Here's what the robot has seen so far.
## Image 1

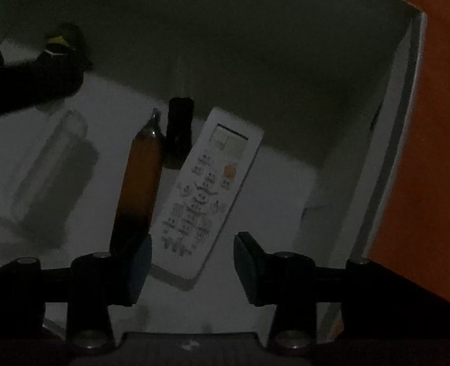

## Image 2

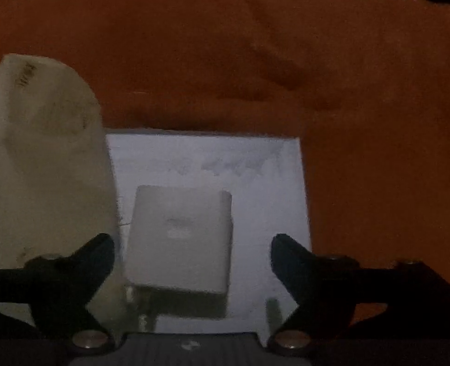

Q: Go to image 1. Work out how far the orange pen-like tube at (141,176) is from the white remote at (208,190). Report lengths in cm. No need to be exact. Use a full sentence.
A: Taking depth into account, the orange pen-like tube at (141,176) and the white remote at (208,190) are 6 centimetres apart.
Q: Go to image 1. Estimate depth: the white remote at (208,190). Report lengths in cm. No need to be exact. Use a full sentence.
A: Measured from the camera, the white remote at (208,190) is 28 centimetres away.
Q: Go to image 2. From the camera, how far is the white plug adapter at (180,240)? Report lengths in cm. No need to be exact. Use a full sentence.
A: The z-distance from the camera to the white plug adapter at (180,240) is 19 centimetres.
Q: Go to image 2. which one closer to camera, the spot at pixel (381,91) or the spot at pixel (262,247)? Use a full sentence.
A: Looking at the spot at pixel (381,91) and the spot at pixel (262,247), what sits nearer the lens is the spot at pixel (262,247).
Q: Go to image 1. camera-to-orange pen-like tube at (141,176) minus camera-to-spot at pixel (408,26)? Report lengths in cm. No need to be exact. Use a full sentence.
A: The camera's distance to the orange pen-like tube at (141,176) is greater than its distance to the spot at pixel (408,26) by 8 centimetres.
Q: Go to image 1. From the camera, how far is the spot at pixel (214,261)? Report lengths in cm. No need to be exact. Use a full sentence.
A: The spot at pixel (214,261) is at a depth of 28 centimetres.
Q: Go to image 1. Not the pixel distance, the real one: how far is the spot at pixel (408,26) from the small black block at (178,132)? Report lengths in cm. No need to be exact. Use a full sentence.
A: The vector from the spot at pixel (408,26) to the small black block at (178,132) has a length of 19 centimetres.
